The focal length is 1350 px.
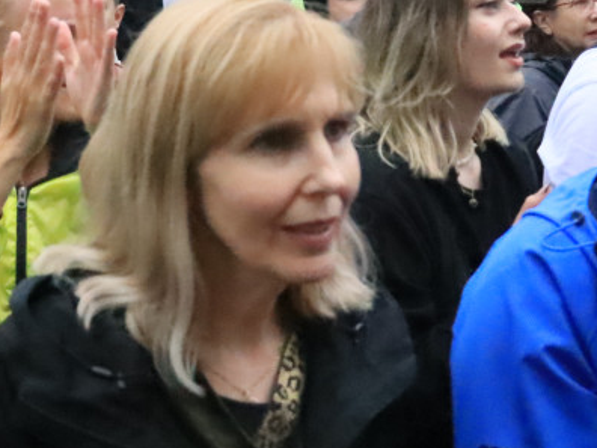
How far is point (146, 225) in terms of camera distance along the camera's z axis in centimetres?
192

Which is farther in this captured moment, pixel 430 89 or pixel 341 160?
pixel 430 89

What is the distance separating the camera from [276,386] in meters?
1.99

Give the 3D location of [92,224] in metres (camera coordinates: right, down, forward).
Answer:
(-0.31, 0.00, 2.03)

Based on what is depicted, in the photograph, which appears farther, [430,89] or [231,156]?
[430,89]

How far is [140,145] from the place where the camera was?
6.29 ft

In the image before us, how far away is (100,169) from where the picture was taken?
200cm

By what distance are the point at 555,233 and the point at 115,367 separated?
2.42 feet

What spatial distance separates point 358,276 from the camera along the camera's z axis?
7.18ft

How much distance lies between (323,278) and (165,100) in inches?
13.9

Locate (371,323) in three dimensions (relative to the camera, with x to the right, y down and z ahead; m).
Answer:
(0.11, 0.15, 2.09)

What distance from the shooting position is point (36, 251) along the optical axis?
106 inches

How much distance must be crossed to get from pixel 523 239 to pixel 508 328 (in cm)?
16

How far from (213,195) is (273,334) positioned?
268 mm

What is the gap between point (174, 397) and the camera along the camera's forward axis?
6.14 ft

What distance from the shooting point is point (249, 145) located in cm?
191

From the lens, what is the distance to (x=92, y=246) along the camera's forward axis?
2007 millimetres

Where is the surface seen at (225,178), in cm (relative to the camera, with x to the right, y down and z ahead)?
(-10, -6, 190)

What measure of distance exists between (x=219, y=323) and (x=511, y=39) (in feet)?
5.07

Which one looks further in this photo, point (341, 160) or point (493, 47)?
point (493, 47)

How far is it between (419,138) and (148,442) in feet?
4.76
